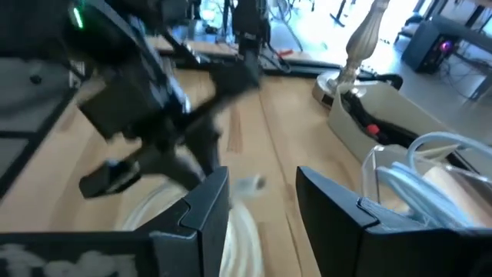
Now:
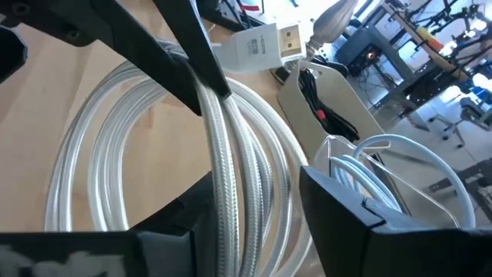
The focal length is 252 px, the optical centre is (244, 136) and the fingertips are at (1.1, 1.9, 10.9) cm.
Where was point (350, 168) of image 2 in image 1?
[396, 176]
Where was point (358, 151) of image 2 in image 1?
[410, 158]
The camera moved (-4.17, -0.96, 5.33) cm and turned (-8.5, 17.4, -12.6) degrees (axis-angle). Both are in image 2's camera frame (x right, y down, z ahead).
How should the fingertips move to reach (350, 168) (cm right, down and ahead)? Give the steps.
In image 1: (396, 176)
Lens distortion: small
Without the rotation = (396, 176) rotated by (8.5, -17.4, 12.6) degrees = (298, 156)
Shift in x = 298 − 350 = -52 px
Pixels from centre = 298 − 244 = 54 px
Depth = (focal length × move right − pixels from centre × move ahead) ÷ shift = (252 × (-4.17) − 54 × 5.33) ÷ (-52) = (-1050.84 − 287.82) ÷ (-52) = -1338.66 ÷ (-52) = 25.7 cm
Right of the camera = (x − centre x) × depth ÷ focal length = (350 − 244) × 25.7 ÷ 252 = 10.8 cm
Down from the camera = (y − centre y) × depth ÷ focal length = (168 − 136) × 25.7 ÷ 252 = 3.3 cm
Offset = (right, down, depth) − fingertips = (10.8, 3.3, 25.7) − (1.1, 1.9, 10.9) = (9.7, 1.4, 14.8) cm
Is that point where the fingertips would close? no
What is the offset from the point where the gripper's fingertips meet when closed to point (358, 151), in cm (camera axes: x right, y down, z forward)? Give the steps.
In image 1: (410, 158)
Lens distortion: small
Without the rotation = (410, 158) rotated by (8.5, -17.4, 12.6) degrees = (312, 143)
Shift in x = 312 − 358 = -46 px
Pixels from centre = 312 − 244 = 68 px
Depth = (focal length × move right − pixels from centre × move ahead) ÷ shift = (252 × (-4.17) − 68 × 5.33) ÷ (-46) = (-1050.84 − 362.44) ÷ (-46) = -1413.28 ÷ (-46) = 30.7 cm
Right of the camera = (x − centre x) × depth ÷ focal length = (358 − 244) × 30.7 ÷ 252 = 13.9 cm
Down from the camera = (y − centre y) × depth ÷ focal length = (151 − 136) × 30.7 ÷ 252 = 1.8 cm
Offset = (right, down, depth) − fingertips = (13.9, 1.8, 30.7) − (1.1, 1.9, 10.9) = (12.8, -0.1, 19.8) cm
Is that point where the fingertips would close? no
